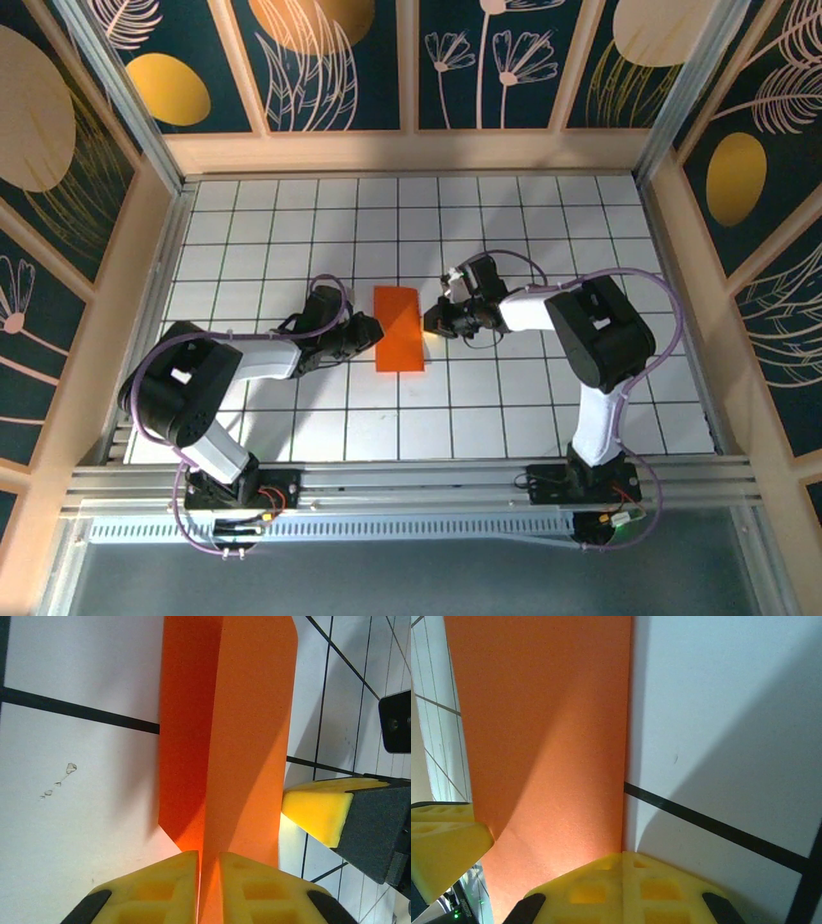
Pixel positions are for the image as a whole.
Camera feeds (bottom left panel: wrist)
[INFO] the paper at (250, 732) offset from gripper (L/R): Right 2.2 centimetres.
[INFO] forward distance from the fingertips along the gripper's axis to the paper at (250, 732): 5.7 centimetres.
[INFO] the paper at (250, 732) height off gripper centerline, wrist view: Up 3.3 centimetres.
